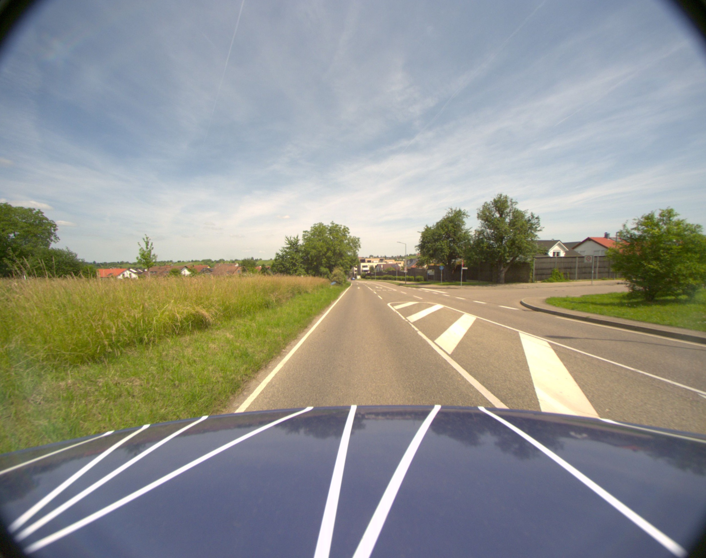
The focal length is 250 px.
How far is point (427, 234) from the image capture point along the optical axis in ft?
132

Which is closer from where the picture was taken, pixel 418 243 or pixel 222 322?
pixel 222 322

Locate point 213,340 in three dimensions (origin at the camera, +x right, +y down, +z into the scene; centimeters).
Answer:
(-314, 132, 551)

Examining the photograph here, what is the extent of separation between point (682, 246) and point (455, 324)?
37.3ft

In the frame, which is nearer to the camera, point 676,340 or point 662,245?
point 676,340

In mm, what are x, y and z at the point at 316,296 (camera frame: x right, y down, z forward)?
(-2811, 1042, 18265)

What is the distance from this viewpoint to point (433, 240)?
3985 cm

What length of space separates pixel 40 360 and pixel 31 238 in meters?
72.8

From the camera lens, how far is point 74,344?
334 centimetres

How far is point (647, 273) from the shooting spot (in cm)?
1151

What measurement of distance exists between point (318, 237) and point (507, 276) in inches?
1238

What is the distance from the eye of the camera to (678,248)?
1091 centimetres

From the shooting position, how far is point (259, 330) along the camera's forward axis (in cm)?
670

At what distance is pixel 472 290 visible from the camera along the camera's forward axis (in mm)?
28649

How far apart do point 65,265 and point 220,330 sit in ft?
199

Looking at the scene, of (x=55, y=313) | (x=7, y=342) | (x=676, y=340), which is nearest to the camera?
(x=7, y=342)

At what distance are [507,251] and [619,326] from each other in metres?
23.1

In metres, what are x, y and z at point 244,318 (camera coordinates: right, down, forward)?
(-3.41, 1.13, 7.68)

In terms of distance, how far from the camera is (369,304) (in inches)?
595

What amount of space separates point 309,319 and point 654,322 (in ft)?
39.9

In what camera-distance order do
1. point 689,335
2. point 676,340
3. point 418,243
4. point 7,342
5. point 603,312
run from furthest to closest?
point 418,243 → point 603,312 → point 689,335 → point 676,340 → point 7,342

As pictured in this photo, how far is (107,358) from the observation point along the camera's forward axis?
350cm
